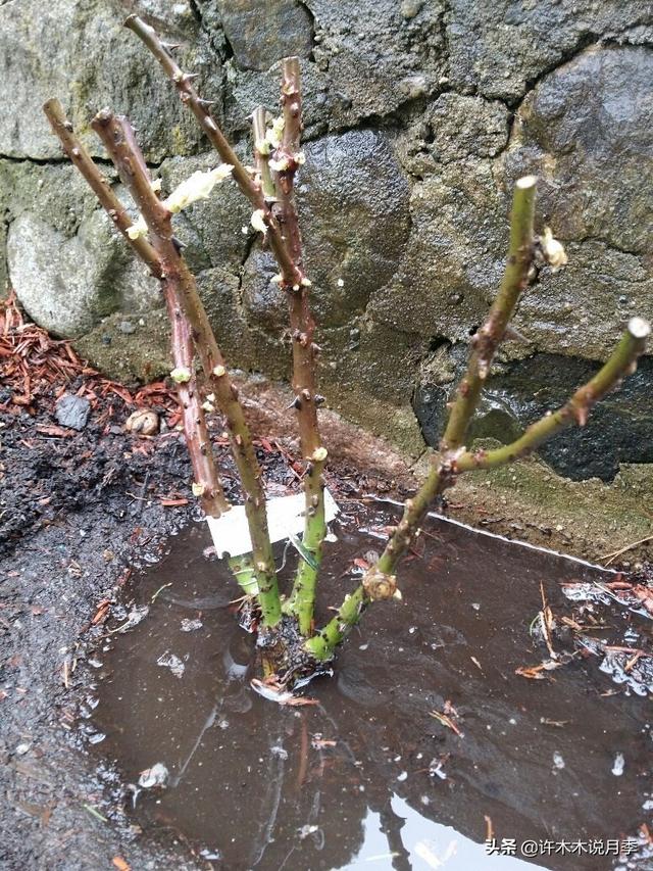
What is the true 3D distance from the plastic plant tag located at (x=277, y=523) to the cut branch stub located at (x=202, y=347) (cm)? About 21.3 cm.
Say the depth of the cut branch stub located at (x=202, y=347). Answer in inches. About 27.5 in.
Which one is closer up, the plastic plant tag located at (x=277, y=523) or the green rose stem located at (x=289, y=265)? The green rose stem.
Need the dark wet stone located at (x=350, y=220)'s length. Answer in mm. About 174 mm.
